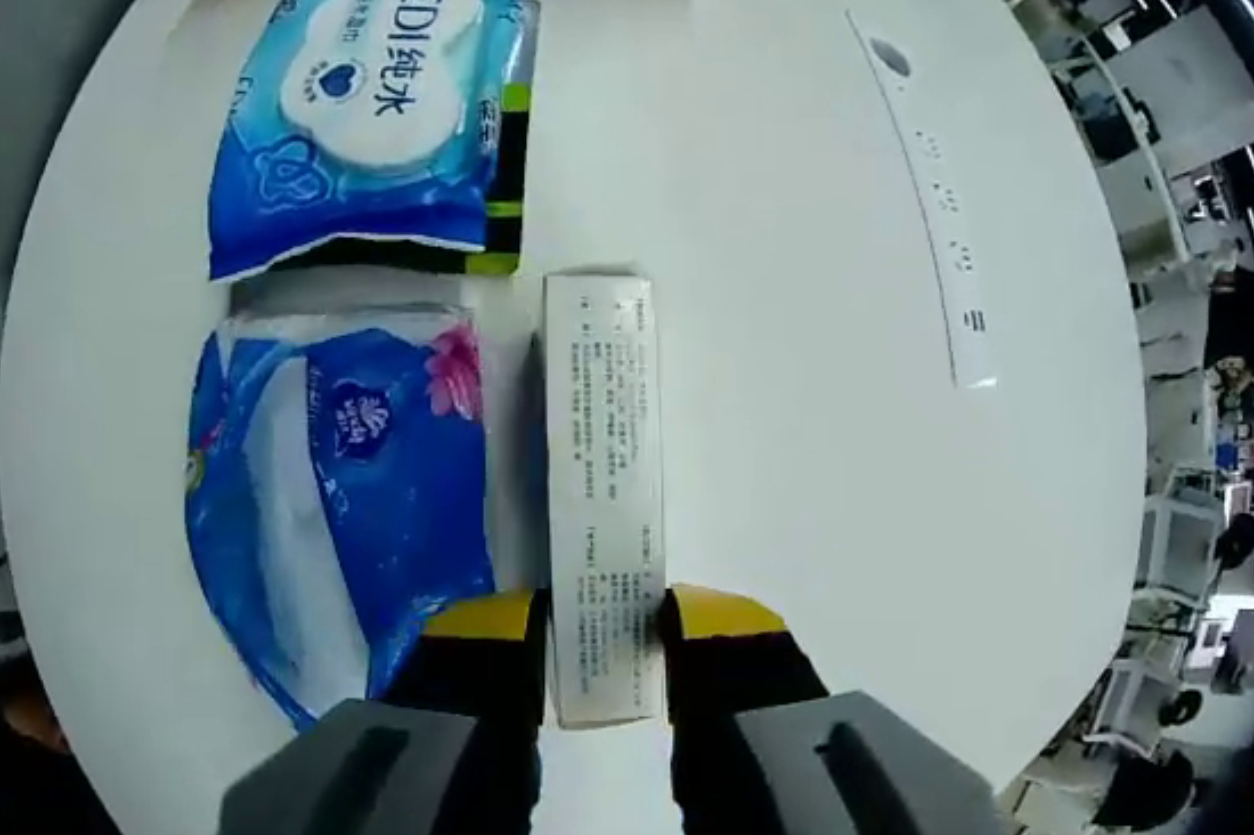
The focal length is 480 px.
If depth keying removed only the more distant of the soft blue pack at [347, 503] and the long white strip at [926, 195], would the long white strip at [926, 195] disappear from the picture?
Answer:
yes
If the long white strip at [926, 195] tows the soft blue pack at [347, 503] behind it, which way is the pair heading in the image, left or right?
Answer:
right
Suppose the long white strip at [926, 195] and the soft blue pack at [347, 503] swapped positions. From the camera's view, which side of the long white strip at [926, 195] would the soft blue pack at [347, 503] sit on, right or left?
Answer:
right
